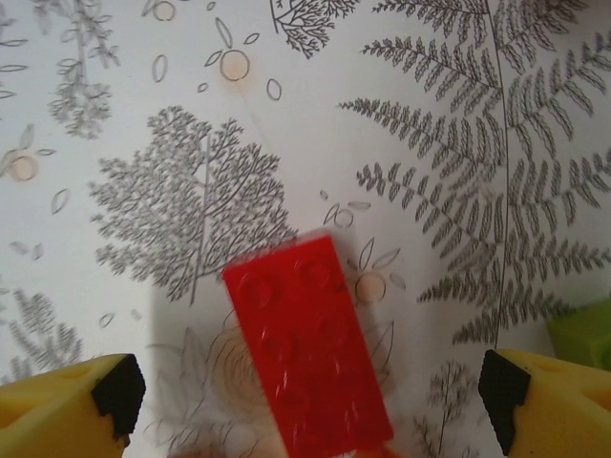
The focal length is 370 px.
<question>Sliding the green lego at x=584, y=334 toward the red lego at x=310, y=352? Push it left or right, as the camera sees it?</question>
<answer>Left.</answer>
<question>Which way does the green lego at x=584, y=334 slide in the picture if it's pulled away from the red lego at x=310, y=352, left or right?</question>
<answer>Right.</answer>
